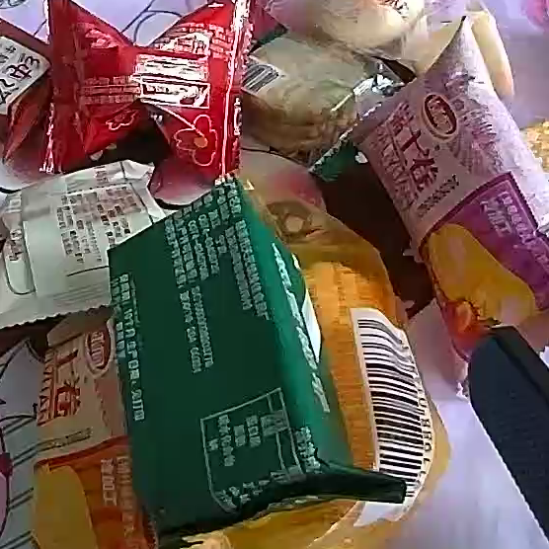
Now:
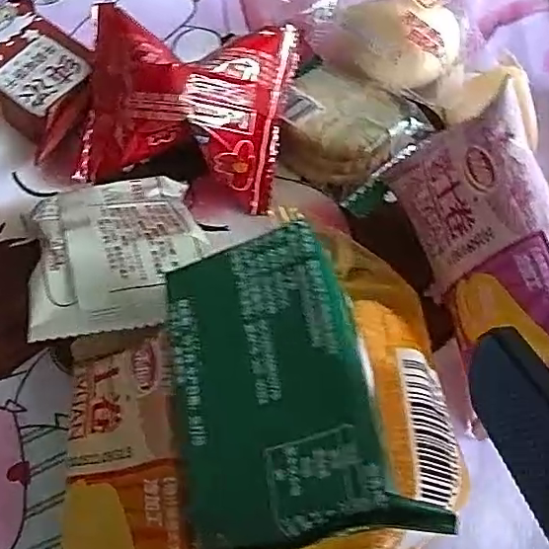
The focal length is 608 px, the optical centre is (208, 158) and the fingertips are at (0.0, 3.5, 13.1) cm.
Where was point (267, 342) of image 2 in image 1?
[200, 309]
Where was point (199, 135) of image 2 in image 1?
[155, 114]
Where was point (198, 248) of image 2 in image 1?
[154, 225]
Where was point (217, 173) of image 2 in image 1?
[180, 151]
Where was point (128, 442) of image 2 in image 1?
[87, 424]
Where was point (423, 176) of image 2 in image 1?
[387, 131]
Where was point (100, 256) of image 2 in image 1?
[56, 242]
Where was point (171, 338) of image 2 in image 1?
[115, 314]
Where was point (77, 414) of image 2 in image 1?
[43, 400]
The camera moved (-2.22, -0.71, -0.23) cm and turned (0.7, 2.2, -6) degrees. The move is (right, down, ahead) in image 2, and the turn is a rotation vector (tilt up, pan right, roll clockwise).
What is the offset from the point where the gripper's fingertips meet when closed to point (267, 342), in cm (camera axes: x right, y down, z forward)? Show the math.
Match in image 1: (200, 309)
Lens distortion: small
Corrected for the turn = (200, 309) rotated by (-0.7, -2.2, 6) degrees = (160, 314)
Parallax in x = 160 - 267 = -107 px
Pixels from centre = 160 - 208 = -48 px
Depth = (focal length * move right - pixels from centre * move ahead) / parallax = (608 * (-2.22) - (-48) * (-0.23)) / (-107) = (-1349.76 - 11.04) / (-107) = -1360.8 / (-107) = 12.7 cm
Right of the camera ≈ 1.3 cm
Down from the camera ≈ 4.0 cm
From the fingertips = (right, down, depth) - fingertips = (1.3, 4.0, 12.7) - (0.0, 3.5, 13.1) = (1.3, 0.5, -0.4) cm
Between the fingers? yes
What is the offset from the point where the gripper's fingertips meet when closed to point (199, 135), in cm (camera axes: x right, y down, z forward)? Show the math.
Match in image 1: (155, 114)
Lens distortion: small
Corrected for the turn = (155, 114) rotated by (-0.7, -2.2, 6) degrees = (136, 115)
Parallax in x = 136 - 199 = -63 px
Pixels from centre = 136 - 208 = -72 px
Depth = (focal length * move right - pixels from centre * move ahead) / parallax = (608 * (-2.22) - (-72) * (-0.23)) / (-63) = (-1349.76 - 16.56) / (-63) = -1366.32 / (-63) = 21.7 cm
Right of the camera = (x - centre x) * depth / focal length = (199 - 208) * 21.7 / 608 = -0.3 cm
Down from the camera = (y - centre y) * depth / focal length = (135 - 158) * 21.7 / 608 = -0.8 cm
From the fingertips = (right, down, depth) - fingertips = (-0.3, -0.8, 21.7) - (0.0, 3.5, 13.1) = (-0.3, -4.3, 8.6) cm
Between the fingers? no
